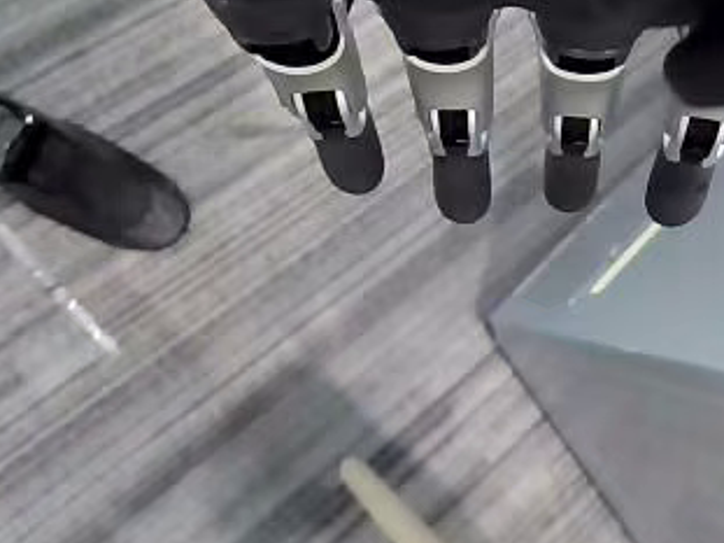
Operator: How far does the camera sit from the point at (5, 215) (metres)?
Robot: 0.604
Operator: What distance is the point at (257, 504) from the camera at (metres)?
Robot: 0.680
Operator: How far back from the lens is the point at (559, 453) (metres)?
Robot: 0.799
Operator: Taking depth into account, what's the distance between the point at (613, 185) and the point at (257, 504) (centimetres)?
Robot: 44.9
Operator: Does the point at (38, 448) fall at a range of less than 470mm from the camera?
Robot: no
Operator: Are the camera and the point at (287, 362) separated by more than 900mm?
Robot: no
